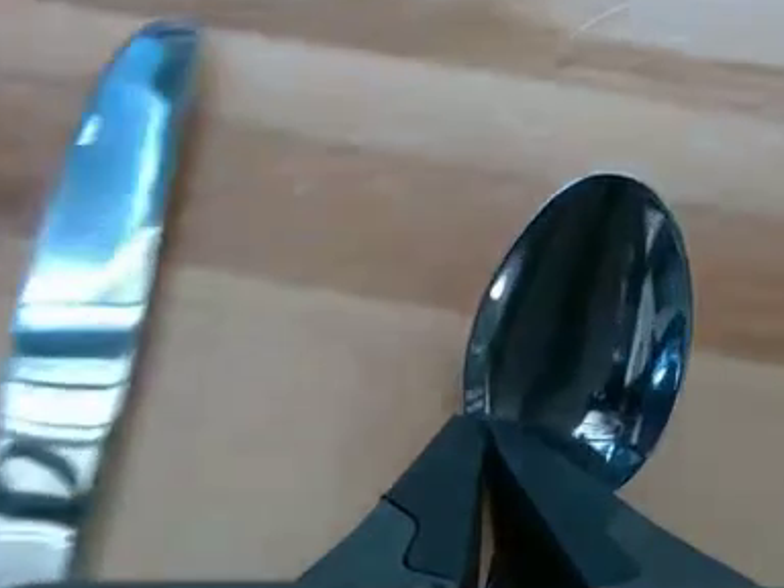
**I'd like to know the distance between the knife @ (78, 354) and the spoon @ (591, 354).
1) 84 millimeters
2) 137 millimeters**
1) 84 millimeters

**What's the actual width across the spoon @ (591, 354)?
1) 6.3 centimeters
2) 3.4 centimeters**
2) 3.4 centimeters

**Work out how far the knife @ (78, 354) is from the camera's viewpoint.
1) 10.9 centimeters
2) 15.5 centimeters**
1) 10.9 centimeters

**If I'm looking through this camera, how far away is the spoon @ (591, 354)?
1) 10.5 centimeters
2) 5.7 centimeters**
1) 10.5 centimeters

